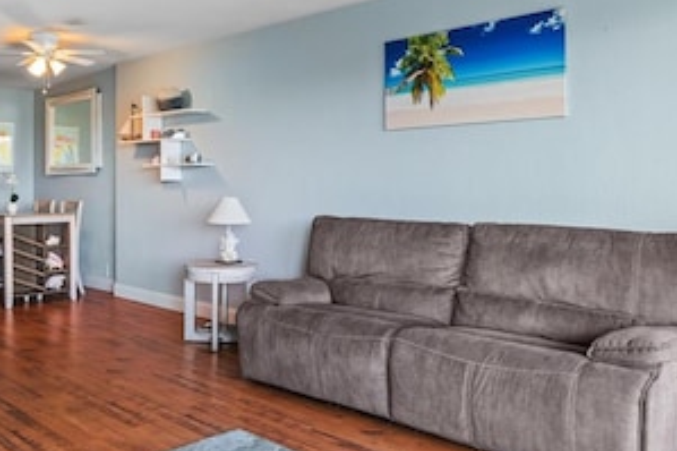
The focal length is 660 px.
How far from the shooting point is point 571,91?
3.69 metres

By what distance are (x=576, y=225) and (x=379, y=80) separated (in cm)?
159

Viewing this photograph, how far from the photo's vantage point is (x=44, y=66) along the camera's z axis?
16.4ft

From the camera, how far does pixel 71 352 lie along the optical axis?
14.7 ft

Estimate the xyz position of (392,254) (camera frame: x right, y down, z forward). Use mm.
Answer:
(308, 171, 4137)

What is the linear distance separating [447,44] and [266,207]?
6.42 ft

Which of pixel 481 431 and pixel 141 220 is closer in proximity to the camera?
pixel 481 431

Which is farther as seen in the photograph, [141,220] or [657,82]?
[141,220]

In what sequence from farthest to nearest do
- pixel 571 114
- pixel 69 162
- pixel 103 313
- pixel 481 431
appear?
pixel 69 162, pixel 103 313, pixel 571 114, pixel 481 431

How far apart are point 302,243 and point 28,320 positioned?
2580mm

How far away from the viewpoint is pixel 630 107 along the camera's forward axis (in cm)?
351

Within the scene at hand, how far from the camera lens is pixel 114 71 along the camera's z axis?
6.63 m

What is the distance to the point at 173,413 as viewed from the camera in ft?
11.1

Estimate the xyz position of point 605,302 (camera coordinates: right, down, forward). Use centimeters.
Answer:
(125, 36, 337)

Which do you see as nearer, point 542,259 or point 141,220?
point 542,259

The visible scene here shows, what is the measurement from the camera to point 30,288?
651 cm

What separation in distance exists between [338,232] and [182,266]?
6.81 feet

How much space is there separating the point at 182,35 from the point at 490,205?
296 centimetres

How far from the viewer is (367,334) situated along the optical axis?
11.3 feet

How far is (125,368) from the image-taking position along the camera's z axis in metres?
4.14

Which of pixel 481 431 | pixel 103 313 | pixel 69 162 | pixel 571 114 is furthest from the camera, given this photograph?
pixel 69 162

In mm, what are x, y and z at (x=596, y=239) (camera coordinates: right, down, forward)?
(1250, 56, 3469)

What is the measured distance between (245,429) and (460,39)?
256cm
